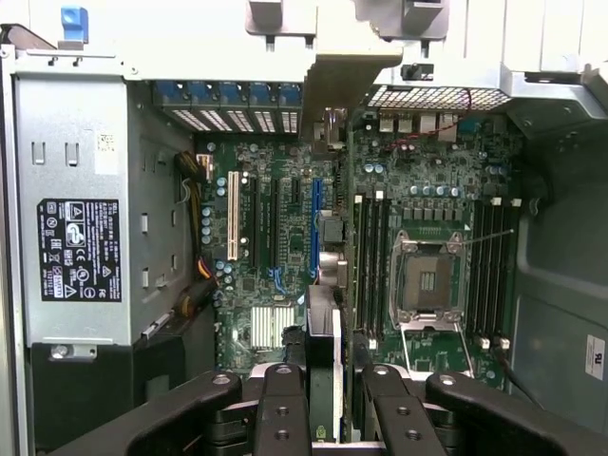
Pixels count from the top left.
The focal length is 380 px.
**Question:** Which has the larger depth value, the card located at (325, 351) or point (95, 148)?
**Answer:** point (95, 148)

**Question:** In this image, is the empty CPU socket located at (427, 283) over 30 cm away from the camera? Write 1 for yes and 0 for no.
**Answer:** 1

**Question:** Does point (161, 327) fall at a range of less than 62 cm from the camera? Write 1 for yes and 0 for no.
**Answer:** 1

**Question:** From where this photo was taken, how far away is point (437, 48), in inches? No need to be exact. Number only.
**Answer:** 15

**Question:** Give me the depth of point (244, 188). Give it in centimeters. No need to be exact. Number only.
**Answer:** 37

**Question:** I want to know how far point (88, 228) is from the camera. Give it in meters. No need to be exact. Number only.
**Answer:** 0.23

